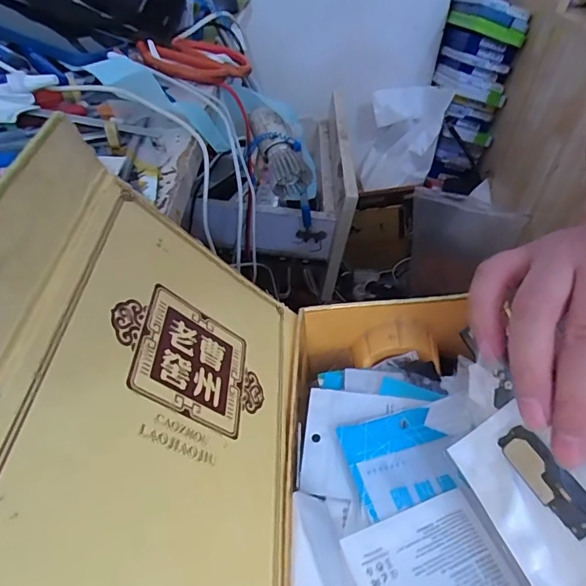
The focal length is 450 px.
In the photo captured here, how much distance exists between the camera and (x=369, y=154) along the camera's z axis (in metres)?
1.102

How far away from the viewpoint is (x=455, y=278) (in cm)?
84.1

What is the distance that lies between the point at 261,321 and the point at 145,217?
9.9 centimetres

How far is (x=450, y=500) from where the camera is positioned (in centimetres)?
25.5

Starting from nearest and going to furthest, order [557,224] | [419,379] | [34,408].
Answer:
[34,408], [419,379], [557,224]

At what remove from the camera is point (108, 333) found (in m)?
0.202

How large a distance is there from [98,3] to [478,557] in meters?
0.604

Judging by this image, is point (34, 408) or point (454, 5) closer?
point (34, 408)

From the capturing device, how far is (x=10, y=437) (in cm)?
15.1

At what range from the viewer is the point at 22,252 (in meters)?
0.181

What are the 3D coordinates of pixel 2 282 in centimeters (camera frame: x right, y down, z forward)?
(-11.0, -0.4, 17.0)

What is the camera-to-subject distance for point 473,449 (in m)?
0.236

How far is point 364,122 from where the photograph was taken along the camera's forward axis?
1.069 m

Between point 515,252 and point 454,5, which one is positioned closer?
point 515,252

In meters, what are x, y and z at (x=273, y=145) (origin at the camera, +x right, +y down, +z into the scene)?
(-0.020, -0.152, 0.462)

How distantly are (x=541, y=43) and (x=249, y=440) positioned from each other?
2.780 ft

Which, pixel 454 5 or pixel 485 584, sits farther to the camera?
pixel 454 5

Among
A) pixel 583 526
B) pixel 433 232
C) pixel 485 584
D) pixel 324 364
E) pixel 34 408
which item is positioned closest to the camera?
pixel 34 408

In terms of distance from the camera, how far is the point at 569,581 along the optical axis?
0.636 ft

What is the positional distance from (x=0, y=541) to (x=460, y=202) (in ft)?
2.675

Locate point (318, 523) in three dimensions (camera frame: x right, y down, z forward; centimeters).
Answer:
(1.3, 12.2, 23.8)

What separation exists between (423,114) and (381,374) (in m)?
0.813

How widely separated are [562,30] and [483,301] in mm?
742
